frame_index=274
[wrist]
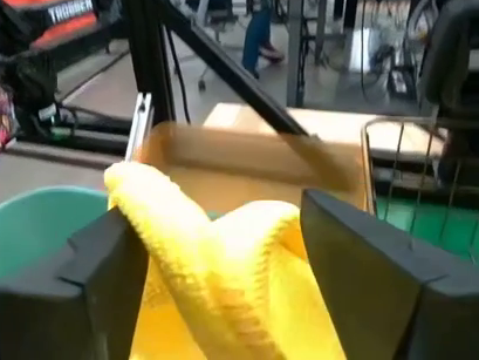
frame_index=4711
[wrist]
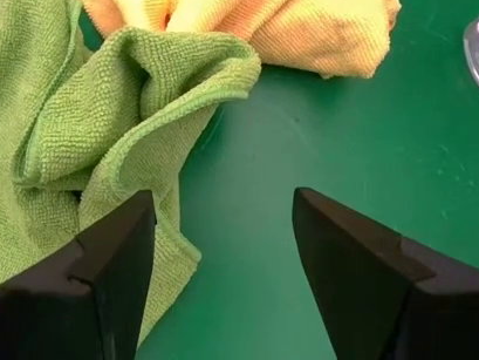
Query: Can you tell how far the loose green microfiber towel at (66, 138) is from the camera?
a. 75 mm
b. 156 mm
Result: b
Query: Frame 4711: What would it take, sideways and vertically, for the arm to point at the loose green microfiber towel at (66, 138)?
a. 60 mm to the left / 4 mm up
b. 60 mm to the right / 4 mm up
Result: a
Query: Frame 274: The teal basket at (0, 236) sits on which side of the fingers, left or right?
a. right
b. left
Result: b
